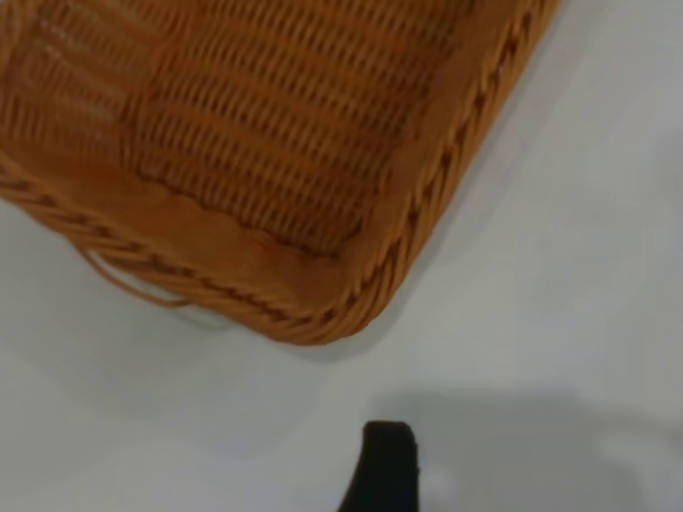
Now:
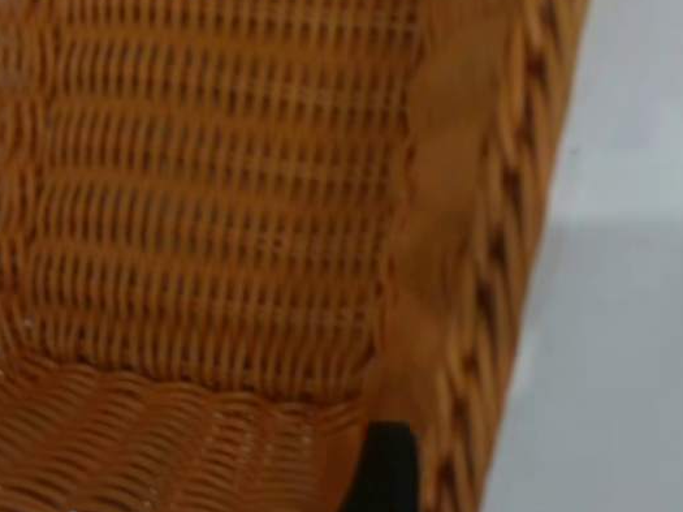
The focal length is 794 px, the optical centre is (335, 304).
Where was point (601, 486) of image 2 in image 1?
[481, 358]
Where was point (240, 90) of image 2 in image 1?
[327, 42]
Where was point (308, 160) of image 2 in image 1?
[357, 98]
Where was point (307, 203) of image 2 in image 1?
[347, 125]
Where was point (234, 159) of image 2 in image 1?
[309, 83]
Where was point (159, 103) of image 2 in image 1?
[272, 35]
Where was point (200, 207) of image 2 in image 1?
[277, 107]
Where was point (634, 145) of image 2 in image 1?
[563, 149]
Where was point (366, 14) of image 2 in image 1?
[422, 20]
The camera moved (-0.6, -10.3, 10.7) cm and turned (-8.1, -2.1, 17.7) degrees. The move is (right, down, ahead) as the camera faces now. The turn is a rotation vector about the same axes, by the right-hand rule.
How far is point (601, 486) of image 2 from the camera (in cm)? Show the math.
Match in image 1: (481, 358)
Lens distortion: small
With the camera's turn undone = (481, 358) rotated by (8.1, 2.1, -17.7) degrees = (504, 195)
Parallax in y = 195 − 486 = -291 px
Pixels from centre = 195 − 304 = -109 px
Depth = (focal length × move down − pixels from centre × move ahead) ÷ parallax = (794 × (-10.3) − (-109) × 10.7) ÷ (-291) = (-8178.2 − (-1166.3)) ÷ (-291) = -7011.9 ÷ (-291) = 24.1 cm
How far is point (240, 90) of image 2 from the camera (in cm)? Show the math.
Match in image 1: (327, 42)
Lens distortion: small
With the camera's turn undone = (327, 42) rotated by (8.1, 2.1, -17.7) degrees = (254, -76)
Parallax in y = -76 − 90 = -166 px
Pixels from centre = -76 − 304 = -380 px
Depth = (focal length × move down − pixels from centre × move ahead) ÷ parallax = (794 × (-10.3) − (-380) × 10.7) ÷ (-166) = (-8178.2 − (-4066)) ÷ (-166) = -4112.2 ÷ (-166) = 24.8 cm
